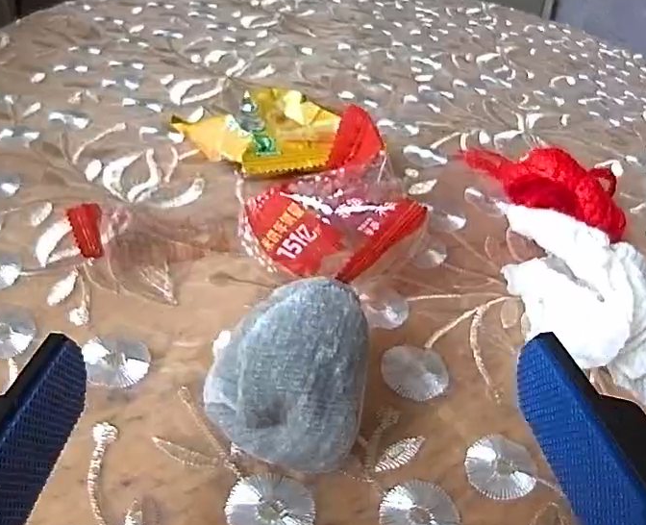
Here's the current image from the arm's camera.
distance from camera to pixel (329,85): 38.3 centimeters
yellow wrapper pixel: (255,126)
small red scrap position in the image: (88,228)
